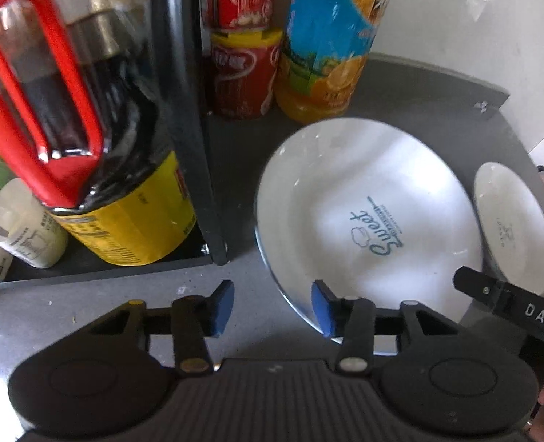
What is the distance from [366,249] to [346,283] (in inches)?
1.36

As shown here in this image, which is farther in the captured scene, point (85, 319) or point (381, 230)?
point (381, 230)

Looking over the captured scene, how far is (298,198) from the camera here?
208mm

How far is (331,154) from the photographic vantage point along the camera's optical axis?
8.91 inches

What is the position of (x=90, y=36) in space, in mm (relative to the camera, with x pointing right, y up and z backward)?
(-63, 64, -62)

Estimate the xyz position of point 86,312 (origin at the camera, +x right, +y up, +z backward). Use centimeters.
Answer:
(-14.4, -7.1, -16.6)

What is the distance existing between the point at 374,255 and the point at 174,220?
6.04 inches

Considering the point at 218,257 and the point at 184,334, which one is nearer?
the point at 184,334

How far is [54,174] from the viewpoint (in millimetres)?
80

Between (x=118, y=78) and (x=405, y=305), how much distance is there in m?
0.137

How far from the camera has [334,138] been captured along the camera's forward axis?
22.4cm

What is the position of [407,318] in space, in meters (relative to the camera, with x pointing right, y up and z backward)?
(0.046, -0.033, -0.080)

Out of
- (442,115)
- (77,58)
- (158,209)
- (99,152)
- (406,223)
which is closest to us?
(77,58)

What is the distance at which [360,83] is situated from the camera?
302 mm

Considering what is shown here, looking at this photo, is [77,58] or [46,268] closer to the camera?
[77,58]

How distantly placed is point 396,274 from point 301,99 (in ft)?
0.576

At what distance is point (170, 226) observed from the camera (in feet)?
0.482

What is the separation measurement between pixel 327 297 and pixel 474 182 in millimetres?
232

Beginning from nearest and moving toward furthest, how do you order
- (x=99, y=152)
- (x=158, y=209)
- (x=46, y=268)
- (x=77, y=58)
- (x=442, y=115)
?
(x=77, y=58) → (x=99, y=152) → (x=158, y=209) → (x=46, y=268) → (x=442, y=115)

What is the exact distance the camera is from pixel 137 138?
9.7 cm

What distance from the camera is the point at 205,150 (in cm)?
8.6

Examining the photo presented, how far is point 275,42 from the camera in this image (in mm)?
188

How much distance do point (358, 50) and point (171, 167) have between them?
17.4 cm
